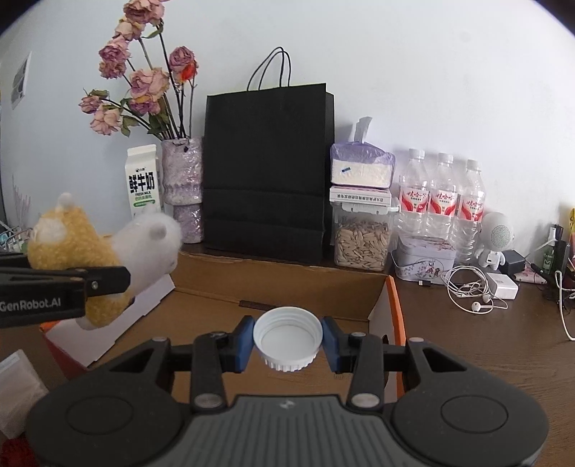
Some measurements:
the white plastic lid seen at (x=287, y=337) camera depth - 13.6 centimetres
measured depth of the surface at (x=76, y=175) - 80.0 centimetres
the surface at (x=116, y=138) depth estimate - 67.5 centimetres
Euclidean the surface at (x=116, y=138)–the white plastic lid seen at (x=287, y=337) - 89.1 centimetres
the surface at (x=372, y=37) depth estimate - 39.4 centimetres
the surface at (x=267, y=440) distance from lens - 4.4 centimetres
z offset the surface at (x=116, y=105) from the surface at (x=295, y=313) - 30.9 centimetres
